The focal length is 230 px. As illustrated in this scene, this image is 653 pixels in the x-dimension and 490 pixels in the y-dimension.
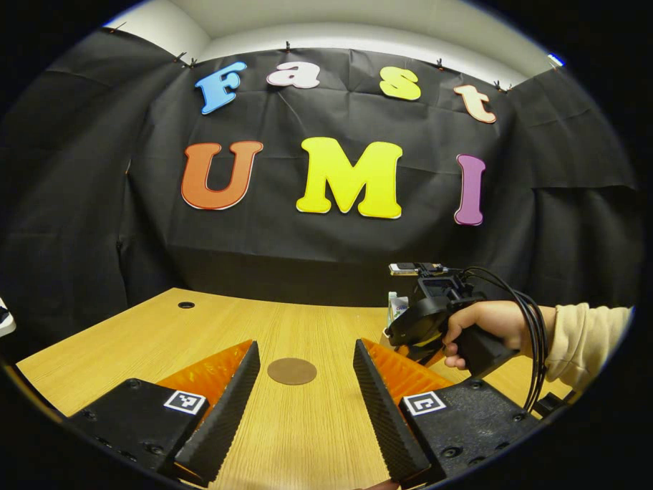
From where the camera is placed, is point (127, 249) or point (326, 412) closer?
point (326, 412)

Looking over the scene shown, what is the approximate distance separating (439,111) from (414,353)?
3.350 feet

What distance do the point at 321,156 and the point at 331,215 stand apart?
233 mm

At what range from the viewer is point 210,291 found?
2.268 ft

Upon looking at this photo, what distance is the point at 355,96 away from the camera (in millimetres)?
720

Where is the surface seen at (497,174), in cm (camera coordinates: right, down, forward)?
(72.5, -33.9, 71.7)

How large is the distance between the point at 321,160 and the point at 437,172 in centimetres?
43.2

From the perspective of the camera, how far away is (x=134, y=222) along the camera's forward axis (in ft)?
1.970

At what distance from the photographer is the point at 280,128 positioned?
704mm

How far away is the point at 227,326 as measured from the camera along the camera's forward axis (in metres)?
0.488

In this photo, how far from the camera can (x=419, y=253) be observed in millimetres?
752

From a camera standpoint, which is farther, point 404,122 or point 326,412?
point 404,122

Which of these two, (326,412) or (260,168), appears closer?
(326,412)

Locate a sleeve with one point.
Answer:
[588,339]

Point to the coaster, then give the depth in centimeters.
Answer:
(291,370), 35.0 centimeters

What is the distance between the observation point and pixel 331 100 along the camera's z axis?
0.711 metres

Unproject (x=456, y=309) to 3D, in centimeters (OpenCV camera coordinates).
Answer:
(14.9, 8.2, 22.1)

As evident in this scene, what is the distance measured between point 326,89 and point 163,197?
76.4 cm

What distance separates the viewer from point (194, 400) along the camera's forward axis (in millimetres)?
57
